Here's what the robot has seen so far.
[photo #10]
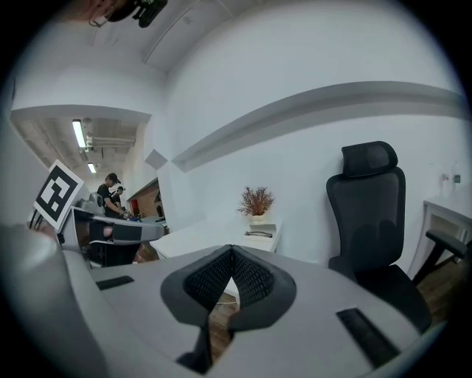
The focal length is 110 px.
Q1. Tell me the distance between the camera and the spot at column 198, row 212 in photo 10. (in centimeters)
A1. Somewhere near 118.2 cm.

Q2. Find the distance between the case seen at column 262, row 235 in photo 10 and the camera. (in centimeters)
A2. Around 52.1 cm.

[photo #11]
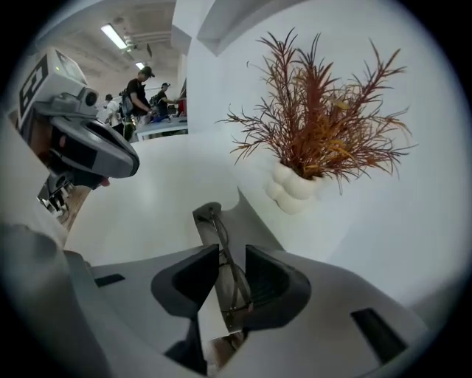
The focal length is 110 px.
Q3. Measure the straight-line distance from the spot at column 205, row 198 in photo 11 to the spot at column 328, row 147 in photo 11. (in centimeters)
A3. 21.6 cm or so.

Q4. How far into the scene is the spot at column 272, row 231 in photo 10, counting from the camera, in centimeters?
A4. Its depth is about 52.1 cm.

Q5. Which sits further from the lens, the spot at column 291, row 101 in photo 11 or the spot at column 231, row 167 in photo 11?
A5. That's the spot at column 231, row 167 in photo 11.

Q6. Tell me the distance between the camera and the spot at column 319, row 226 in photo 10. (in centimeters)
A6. Somewhere near 58.9 cm.

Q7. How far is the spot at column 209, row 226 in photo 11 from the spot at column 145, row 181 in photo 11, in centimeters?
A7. Roughly 22.2 cm.

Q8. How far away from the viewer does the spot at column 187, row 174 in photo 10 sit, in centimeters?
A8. 120.8 cm or so.

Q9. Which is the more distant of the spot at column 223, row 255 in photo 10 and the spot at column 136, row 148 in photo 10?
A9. The more distant is the spot at column 136, row 148 in photo 10.

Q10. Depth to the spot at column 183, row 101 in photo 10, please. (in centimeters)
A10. Somewhere near 91.9 cm.

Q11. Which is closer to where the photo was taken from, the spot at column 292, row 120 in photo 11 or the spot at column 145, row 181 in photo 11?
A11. The spot at column 292, row 120 in photo 11 is closer.

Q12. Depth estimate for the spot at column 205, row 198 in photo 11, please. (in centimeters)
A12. I'd say 21.8 cm.

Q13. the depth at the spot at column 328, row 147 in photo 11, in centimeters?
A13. I'd say 10.7 cm.

